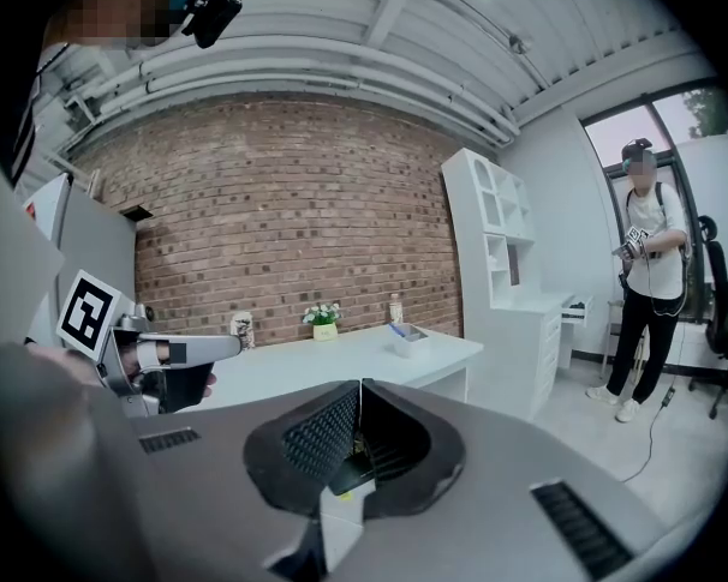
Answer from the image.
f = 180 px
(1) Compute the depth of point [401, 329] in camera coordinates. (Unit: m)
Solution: Seen from the camera, point [401, 329] lies at a depth of 0.670 meters.
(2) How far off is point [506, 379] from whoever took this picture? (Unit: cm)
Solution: Point [506, 379] appears at a camera distance of 96.8 centimeters.
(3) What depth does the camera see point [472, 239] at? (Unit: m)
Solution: Point [472, 239] sits 1.134 meters from the camera.
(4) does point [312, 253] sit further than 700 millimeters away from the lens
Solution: yes
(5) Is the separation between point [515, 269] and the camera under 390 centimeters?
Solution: yes
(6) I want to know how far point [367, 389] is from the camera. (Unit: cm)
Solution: The camera sees point [367, 389] at a depth of 9.6 centimeters.
